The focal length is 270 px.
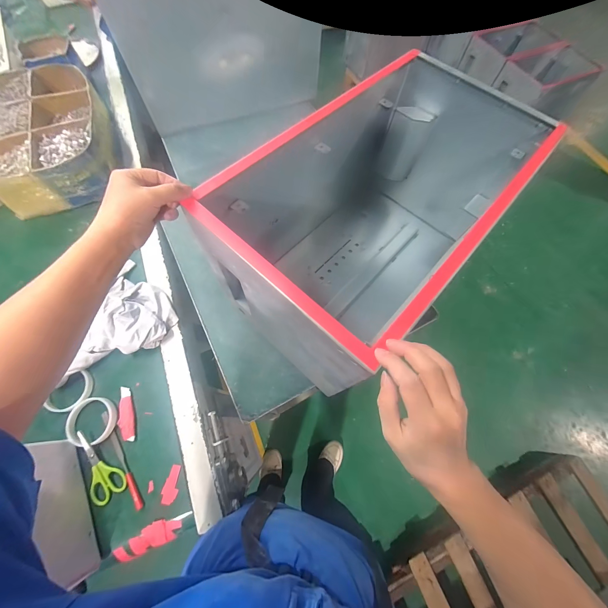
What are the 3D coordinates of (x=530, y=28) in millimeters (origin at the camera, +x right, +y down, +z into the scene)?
(1506, -1833, 1769)

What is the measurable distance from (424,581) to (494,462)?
63.5 centimetres

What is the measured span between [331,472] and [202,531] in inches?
29.66

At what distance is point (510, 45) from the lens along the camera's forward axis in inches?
71.95

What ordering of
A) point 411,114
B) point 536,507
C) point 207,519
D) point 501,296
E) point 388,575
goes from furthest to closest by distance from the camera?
point 501,296, point 536,507, point 388,575, point 411,114, point 207,519

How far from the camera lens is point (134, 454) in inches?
19.06

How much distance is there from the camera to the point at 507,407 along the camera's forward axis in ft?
4.276

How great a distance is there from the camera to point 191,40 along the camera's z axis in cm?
65.4

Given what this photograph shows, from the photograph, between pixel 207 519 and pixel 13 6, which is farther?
pixel 13 6

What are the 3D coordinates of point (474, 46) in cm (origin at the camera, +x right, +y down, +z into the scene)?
(111.3, -168.5, 173.5)

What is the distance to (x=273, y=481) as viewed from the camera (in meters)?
1.074

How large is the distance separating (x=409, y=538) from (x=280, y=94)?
161.9cm

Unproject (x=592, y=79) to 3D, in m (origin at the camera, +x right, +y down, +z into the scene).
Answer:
(1.682, -1.309, 1.547)

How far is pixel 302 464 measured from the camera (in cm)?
115.0

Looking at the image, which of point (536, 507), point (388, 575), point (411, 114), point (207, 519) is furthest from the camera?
point (536, 507)

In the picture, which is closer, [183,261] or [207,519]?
[207,519]

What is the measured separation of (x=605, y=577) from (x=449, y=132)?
1641 millimetres

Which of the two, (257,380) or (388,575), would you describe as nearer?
(257,380)

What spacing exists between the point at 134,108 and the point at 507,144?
1090mm

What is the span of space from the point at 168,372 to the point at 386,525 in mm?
1084

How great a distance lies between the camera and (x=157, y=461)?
19.06 inches

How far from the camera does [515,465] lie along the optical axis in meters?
1.144

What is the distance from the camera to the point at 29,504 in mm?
213
